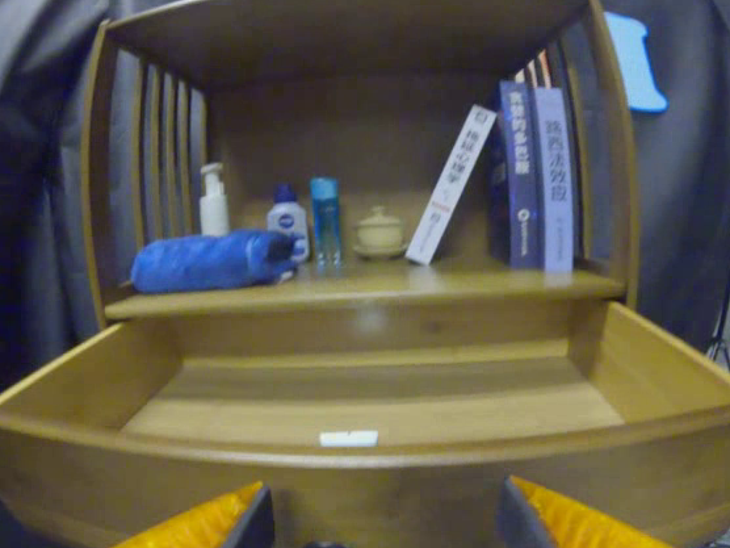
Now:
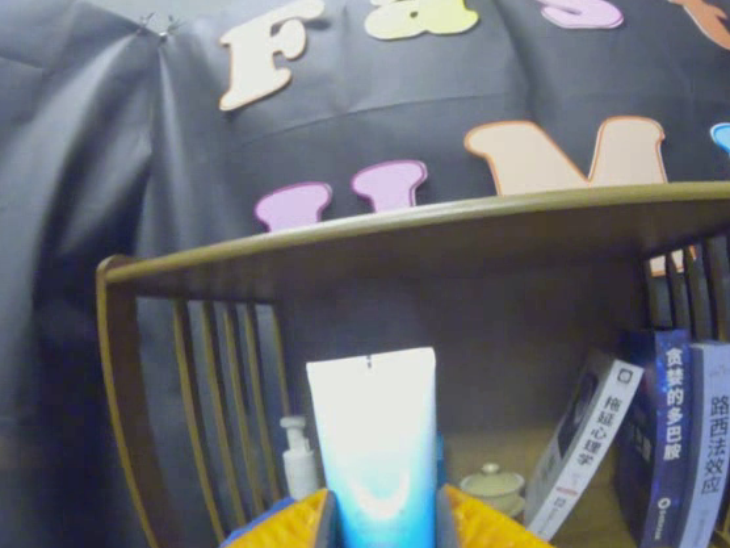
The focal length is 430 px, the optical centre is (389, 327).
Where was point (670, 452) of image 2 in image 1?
[520, 167]
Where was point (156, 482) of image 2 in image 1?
[104, 172]
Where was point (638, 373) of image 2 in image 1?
[492, 116]
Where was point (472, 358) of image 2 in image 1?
[364, 134]
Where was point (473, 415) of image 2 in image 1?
[364, 176]
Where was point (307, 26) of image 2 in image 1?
out of view
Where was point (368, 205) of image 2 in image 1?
hidden
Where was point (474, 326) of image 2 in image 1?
[368, 111]
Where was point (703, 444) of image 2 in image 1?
[544, 158]
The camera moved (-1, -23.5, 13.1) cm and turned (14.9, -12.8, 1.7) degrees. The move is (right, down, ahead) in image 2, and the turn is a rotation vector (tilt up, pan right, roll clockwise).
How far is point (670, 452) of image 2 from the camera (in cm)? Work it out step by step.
Same point in image 1: (520, 167)
Lens distortion: too large to triangulate
Depth ≈ 32.6 cm
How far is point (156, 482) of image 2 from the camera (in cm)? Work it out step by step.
Same point in image 1: (104, 172)
Lens distortion: too large to triangulate
Depth ≈ 32.2 cm
